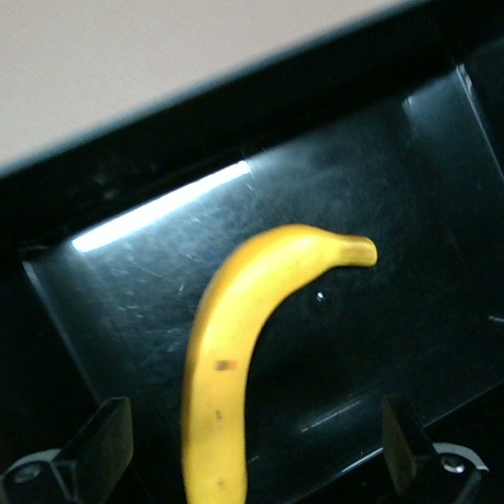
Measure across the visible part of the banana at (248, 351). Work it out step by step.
True size ≈ 15.5 cm
Edges: (182, 474), (317, 228)
Apparent size = √((317 - 182)² + (474 - 228)²) = 281 px
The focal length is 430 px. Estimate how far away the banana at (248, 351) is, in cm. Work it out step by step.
Depth = focal length × true size / apparent size = 430 × 15.5 / 281 = 23.7 cm
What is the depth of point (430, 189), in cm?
28.4
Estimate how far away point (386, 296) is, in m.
0.280
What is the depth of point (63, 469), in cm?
11.1
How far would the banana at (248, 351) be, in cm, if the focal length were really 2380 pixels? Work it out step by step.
Depth = focal length × true size / apparent size = 2380 × 15.5 / 281 = 131.3 cm
